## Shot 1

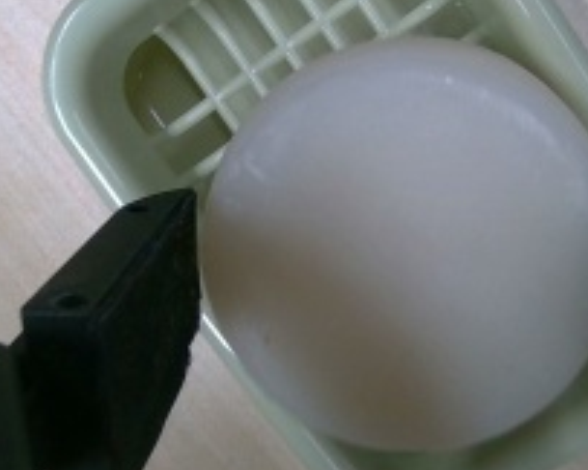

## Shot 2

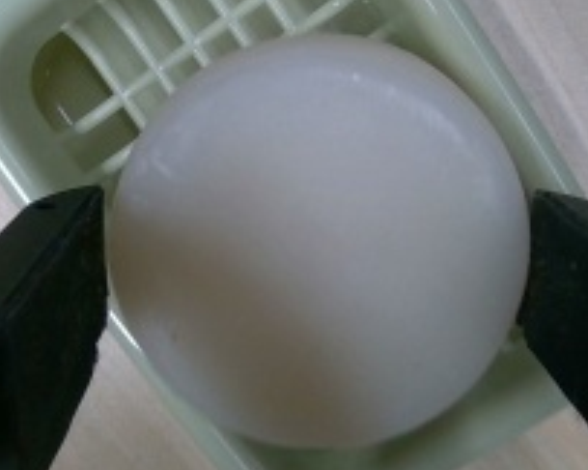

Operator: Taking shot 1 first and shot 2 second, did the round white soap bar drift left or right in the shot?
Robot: Left.
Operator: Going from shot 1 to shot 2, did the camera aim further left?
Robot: No.
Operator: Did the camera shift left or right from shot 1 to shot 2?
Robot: Right.
